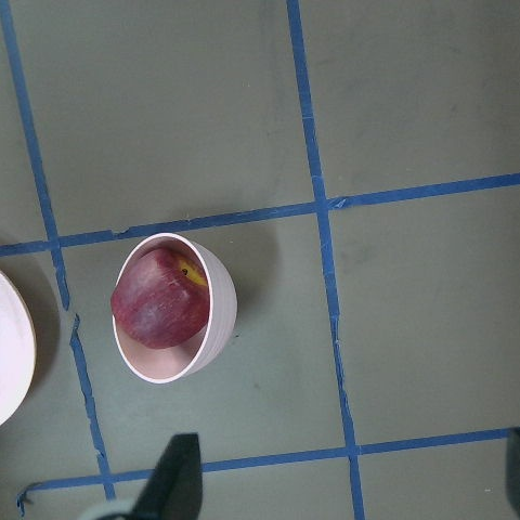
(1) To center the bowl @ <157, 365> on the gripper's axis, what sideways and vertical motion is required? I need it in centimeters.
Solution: Left by 14.3 cm; down by 5.5 cm
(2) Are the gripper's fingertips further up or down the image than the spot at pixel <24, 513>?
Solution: Up
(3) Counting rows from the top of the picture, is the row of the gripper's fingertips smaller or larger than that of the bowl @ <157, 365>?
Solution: Larger
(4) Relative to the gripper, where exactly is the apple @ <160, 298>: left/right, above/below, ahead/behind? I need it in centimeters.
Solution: Left by 13.2 cm; up by 0.5 cm; forward by 23.0 cm
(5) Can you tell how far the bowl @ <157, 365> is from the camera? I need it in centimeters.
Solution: 41.6 cm
